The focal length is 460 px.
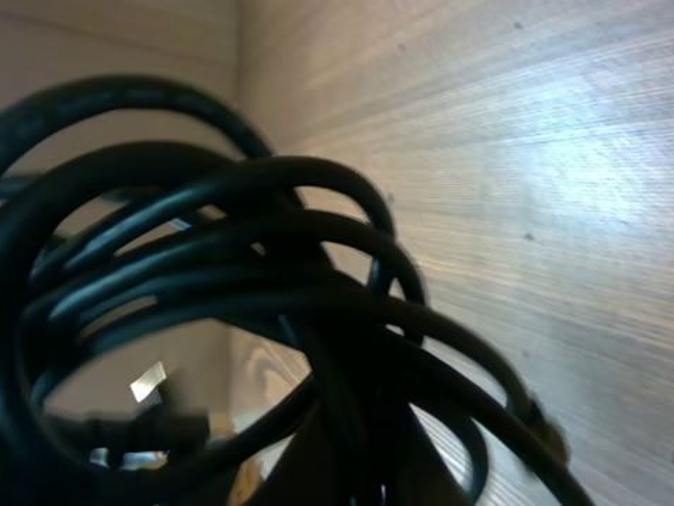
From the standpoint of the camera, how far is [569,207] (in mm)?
254

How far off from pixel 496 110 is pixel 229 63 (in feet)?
2.091

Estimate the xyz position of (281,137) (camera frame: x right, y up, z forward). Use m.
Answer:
(-0.076, 0.161, 0.639)

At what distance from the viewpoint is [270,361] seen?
70.2 cm

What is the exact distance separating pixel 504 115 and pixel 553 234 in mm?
87

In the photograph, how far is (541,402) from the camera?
27.4 centimetres

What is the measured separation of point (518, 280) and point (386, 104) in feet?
0.696

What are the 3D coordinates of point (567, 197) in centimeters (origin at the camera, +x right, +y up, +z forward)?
(13.4, 3.2, 25.5)

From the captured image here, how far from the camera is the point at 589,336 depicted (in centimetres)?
24.5

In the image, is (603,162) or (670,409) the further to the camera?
(603,162)

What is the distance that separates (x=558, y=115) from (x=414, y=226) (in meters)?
0.150

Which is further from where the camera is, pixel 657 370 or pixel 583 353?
pixel 583 353

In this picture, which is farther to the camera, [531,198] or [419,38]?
[419,38]

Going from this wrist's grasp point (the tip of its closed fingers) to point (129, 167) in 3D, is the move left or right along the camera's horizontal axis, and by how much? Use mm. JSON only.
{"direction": "left", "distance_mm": 44}

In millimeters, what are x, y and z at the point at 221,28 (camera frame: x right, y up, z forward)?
(-198, 387, 796)

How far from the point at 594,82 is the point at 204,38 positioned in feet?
2.342

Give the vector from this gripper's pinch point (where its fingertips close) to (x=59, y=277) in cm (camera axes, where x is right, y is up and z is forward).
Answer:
(-5.8, 3.0, -0.6)

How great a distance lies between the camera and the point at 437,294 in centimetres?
35.8

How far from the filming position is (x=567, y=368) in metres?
0.257

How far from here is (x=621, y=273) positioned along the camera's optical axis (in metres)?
0.228

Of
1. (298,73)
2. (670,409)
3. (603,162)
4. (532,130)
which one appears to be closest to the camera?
(670,409)

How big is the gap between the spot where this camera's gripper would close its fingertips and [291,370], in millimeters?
552

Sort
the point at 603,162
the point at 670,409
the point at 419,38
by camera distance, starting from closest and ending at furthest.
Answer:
1. the point at 670,409
2. the point at 603,162
3. the point at 419,38

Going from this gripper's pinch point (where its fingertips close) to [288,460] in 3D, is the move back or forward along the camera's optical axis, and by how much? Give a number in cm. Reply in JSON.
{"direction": "back", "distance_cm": 2.8}

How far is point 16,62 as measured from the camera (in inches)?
27.03

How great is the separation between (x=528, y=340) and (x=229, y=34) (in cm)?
74.6

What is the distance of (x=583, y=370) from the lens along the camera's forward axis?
248mm
